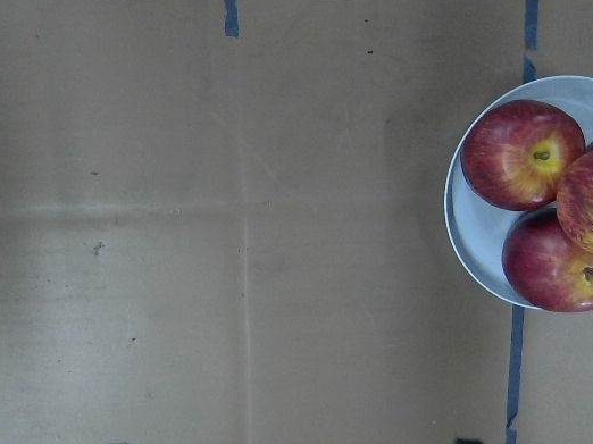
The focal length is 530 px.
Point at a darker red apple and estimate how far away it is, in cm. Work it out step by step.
Position in the image: (583, 190)
Edge pixels: (583, 155), (583, 246)
Apparent size = 246 - 155 = 91 px
Physical size: about 6.0 cm
Depth = focal length * physical size / apparent size = 530 * 6.0 / 91 = 34.9 cm
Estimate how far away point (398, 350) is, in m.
0.455
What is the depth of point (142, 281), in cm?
44.2
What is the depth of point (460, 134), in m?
0.426
